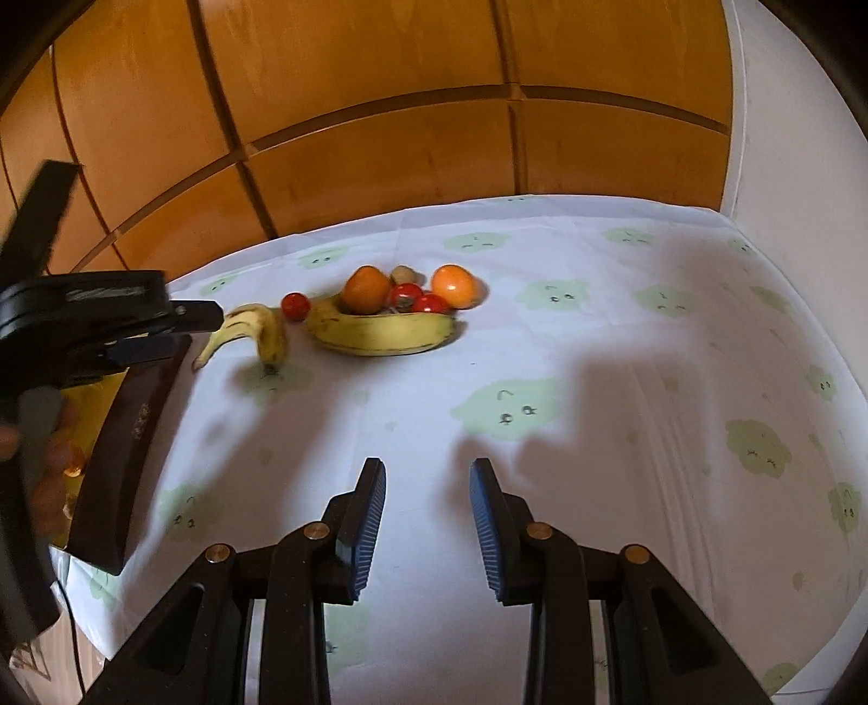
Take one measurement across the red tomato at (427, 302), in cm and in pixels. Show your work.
Actual size ~ 2.6 cm
Opposite edges: (414, 302), (448, 303)
Size in the image = sqrt((448 - 414)**2 + (303 - 302)**2) = 34 px
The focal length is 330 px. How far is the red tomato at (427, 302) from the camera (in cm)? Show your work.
Depth = focal length * actual size / size in the image = 330 * 2.6 / 34 = 25.2 cm
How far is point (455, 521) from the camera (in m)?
0.159
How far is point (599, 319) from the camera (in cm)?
23.5
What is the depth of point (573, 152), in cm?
34.9
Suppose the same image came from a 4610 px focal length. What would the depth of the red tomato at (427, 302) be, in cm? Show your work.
Depth = focal length * actual size / size in the image = 4610 * 2.6 / 34 = 352.5 cm
